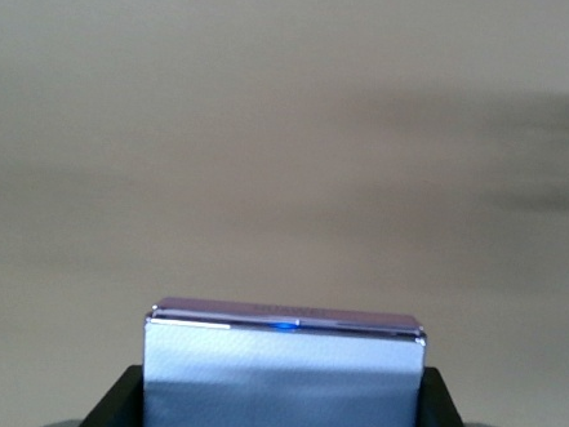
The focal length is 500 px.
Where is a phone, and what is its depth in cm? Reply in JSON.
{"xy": [279, 408], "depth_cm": 13.5}
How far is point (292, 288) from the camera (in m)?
0.480
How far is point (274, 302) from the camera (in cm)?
48.7
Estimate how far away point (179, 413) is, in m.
0.136
